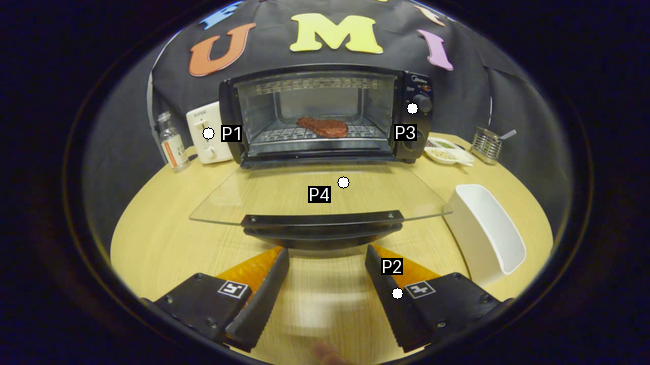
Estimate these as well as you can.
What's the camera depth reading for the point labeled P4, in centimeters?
From the viewpoint of this photo, the point labeled P4 is 24.5 cm away.
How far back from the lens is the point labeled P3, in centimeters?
From the lens, the point labeled P3 is about 20.4 cm away.
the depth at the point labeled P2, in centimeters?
The camera is separated from the point labeled P2 by 6.6 cm.
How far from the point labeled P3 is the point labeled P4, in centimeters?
The direct distance between the point labeled P4 and the point labeled P3 works out to 17.6 cm.
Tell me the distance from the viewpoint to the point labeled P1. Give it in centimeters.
The point labeled P1 sits 26.2 cm from the camera.
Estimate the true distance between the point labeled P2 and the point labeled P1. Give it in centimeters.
The vector from the point labeled P2 to the point labeled P1 has a length of 41.1 cm.
